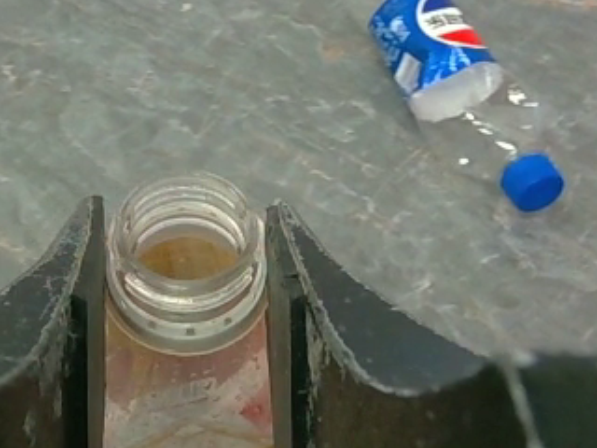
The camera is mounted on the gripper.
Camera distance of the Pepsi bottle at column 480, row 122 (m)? 0.459 m from the camera.
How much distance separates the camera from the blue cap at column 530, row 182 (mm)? The blue cap at column 530, row 182 sits about 394 mm away.
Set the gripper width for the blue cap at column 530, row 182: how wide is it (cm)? I'd estimate 2.8 cm.
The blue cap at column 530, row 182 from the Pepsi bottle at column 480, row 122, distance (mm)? Roughly 73 mm.
